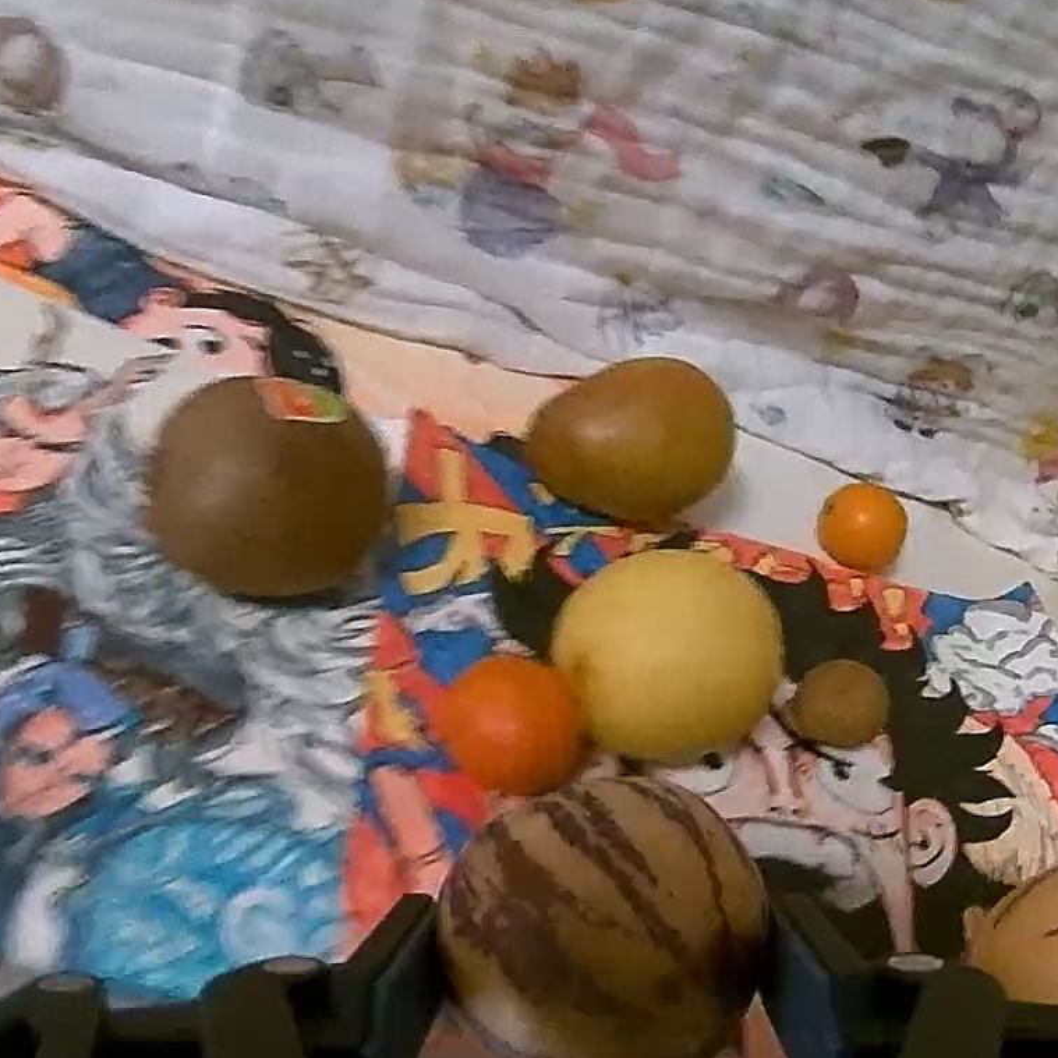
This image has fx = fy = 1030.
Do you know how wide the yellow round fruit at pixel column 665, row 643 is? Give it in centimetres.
around 5.6 cm
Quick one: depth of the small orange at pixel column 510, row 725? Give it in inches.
around 9.4 in
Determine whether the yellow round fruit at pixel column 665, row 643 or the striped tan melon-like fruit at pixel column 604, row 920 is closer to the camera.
the striped tan melon-like fruit
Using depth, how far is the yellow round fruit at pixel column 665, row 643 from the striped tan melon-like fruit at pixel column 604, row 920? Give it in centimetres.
around 11.7 cm
